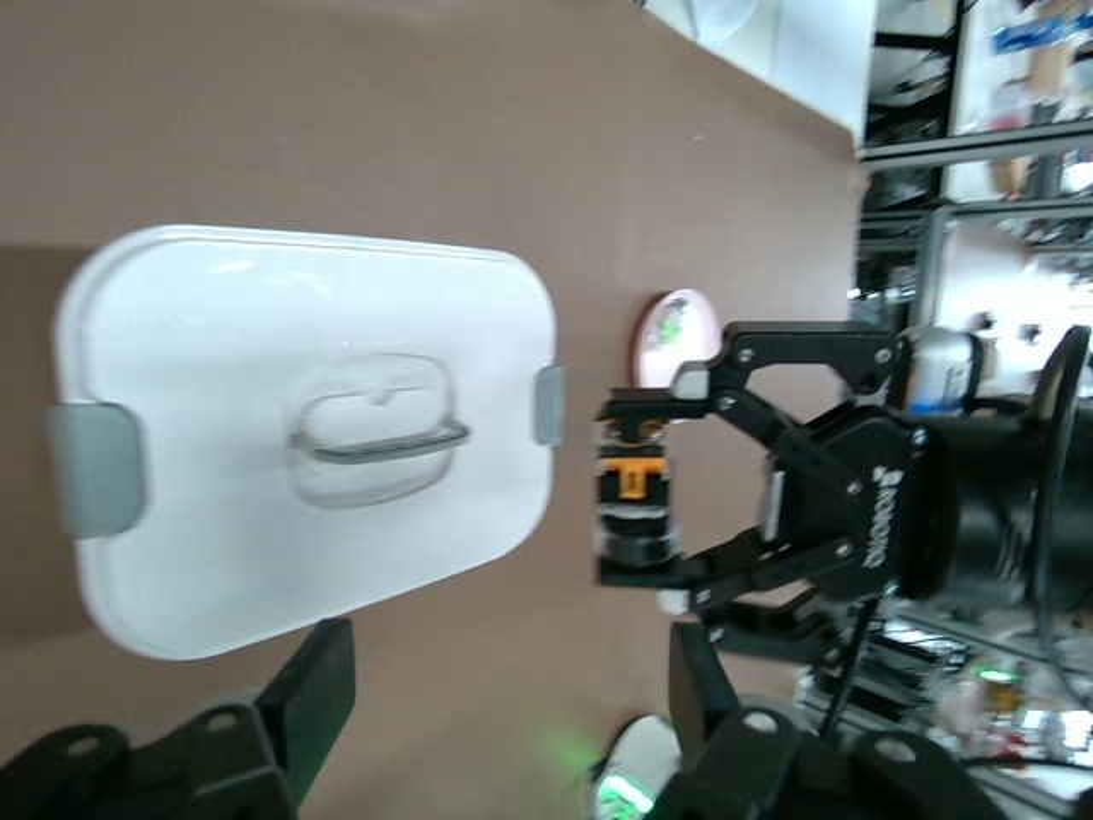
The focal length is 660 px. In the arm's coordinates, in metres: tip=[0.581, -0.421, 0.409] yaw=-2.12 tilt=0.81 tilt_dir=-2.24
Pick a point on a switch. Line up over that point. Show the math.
Switch: at (632, 489)
Spot straight below the gripper: (172, 482)
Gap right in the picture ≈ 0.099 m
Gap up in the picture ≈ 0.016 m
Picture right, in the arm's axes = (cos(yaw), sin(yaw)) = (cos(-2.12), sin(-2.12)) = (-0.522, -0.853)
Picture up, in the arm's axes = (-sin(yaw), cos(yaw)) = (0.853, -0.522)
Move = gap right * picture right + gap up * picture up = 0.099 * (-0.522, -0.853) + 0.016 * (0.853, -0.522) = (-0.038, -0.093) m
New position = tip + move = (0.581, -0.421) + (-0.038, -0.093) = (0.543, -0.514) m
Distance to move = sqrt((-0.038)^2 + (-0.093)^2) = 0.100 m
Lined up before the move (within 0.02 m)? 0.100 >= 0.02, so no
